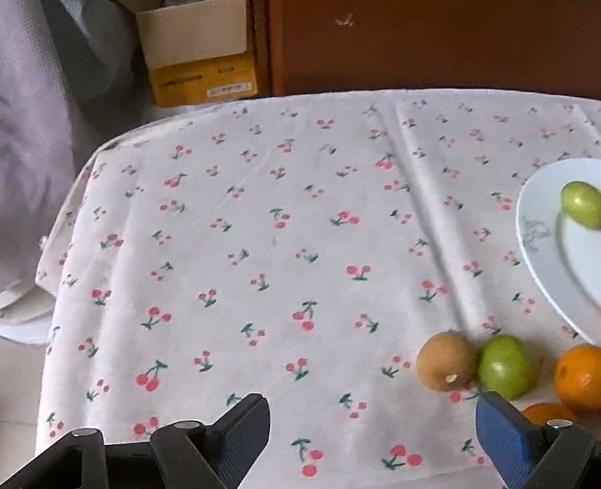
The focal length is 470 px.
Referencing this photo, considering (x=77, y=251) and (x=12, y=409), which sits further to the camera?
(x=12, y=409)

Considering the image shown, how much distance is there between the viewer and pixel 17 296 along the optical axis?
55.0 cm

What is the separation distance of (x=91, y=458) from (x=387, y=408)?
155 millimetres

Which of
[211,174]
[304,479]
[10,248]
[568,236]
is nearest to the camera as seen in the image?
[304,479]

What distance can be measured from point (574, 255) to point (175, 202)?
264mm

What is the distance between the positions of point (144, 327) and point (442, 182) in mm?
216

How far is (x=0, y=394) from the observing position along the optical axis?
576mm

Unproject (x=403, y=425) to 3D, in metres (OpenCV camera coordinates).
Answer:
(0.046, 0.082, 0.200)

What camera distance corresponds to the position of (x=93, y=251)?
0.288 meters

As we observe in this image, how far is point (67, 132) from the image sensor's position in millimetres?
457

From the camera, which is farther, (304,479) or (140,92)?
(140,92)

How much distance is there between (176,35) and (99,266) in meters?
0.316

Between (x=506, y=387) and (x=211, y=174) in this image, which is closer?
(x=506, y=387)

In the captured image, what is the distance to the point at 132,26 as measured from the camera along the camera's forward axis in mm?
474

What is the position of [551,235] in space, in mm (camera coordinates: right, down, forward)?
(156, -8, 266)

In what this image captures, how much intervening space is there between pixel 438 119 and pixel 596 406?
265 millimetres

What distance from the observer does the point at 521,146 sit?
34.7cm

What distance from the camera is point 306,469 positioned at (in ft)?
0.617

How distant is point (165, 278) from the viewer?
0.269 m

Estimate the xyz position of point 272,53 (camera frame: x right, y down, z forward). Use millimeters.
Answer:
(-28, -166, 387)

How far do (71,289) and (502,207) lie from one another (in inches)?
11.25

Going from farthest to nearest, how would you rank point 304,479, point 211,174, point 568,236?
point 211,174 → point 568,236 → point 304,479

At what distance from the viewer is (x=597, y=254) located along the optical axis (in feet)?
0.851
